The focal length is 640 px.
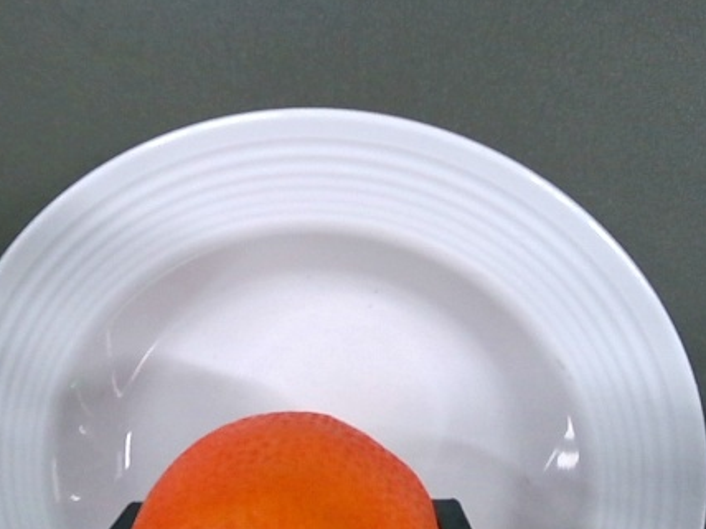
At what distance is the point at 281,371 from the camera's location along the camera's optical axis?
0.659ft

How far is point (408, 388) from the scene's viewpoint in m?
0.200

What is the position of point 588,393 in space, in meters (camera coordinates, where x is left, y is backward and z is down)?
(-0.067, -0.183, 0.037)

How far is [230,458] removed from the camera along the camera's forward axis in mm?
122

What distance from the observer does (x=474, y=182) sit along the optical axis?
0.561 ft

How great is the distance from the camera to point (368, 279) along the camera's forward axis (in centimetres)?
19.0

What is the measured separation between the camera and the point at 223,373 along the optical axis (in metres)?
0.200

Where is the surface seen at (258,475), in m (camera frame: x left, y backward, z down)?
(0.018, -0.117, 0.040)

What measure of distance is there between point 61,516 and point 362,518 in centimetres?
12.5

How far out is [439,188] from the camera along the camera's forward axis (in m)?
0.172

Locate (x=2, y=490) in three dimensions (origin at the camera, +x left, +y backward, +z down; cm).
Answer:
(10.6, -18.5, 6.8)

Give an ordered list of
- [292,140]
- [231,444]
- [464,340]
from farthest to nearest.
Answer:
[464,340] → [292,140] → [231,444]

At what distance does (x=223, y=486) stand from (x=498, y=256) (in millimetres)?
99

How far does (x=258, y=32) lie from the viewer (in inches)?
7.60

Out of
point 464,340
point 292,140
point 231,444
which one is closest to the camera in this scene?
point 231,444

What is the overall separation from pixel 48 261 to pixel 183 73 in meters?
0.069

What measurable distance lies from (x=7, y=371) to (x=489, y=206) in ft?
0.472

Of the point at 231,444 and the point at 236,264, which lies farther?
the point at 236,264

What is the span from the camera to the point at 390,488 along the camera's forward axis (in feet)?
0.406

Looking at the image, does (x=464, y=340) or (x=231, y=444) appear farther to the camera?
(x=464, y=340)

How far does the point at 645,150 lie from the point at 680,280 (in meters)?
0.042

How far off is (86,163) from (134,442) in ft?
0.293

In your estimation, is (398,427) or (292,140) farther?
(398,427)
